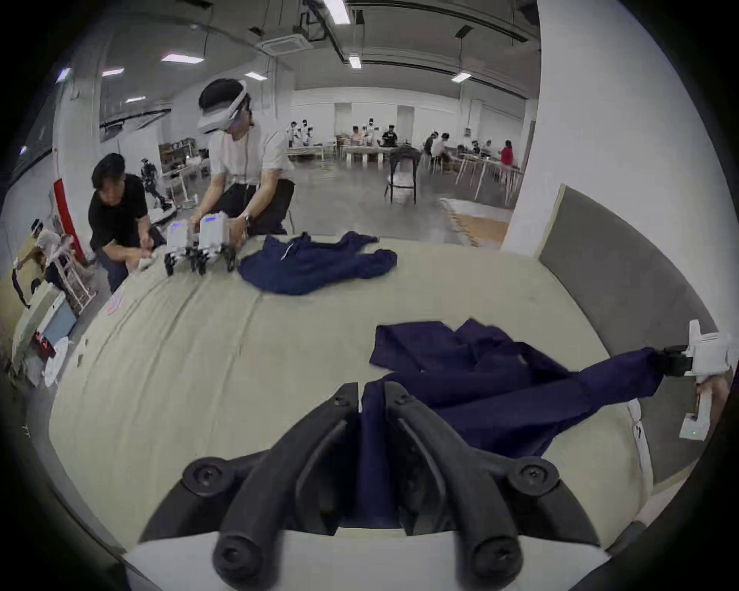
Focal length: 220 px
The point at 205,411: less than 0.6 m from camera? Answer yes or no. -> Yes
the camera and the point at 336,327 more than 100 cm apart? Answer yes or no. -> No
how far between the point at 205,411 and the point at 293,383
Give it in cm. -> Around 19.2 cm
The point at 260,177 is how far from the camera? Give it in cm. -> Around 92.6 cm
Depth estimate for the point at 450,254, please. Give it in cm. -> Around 77.9 cm
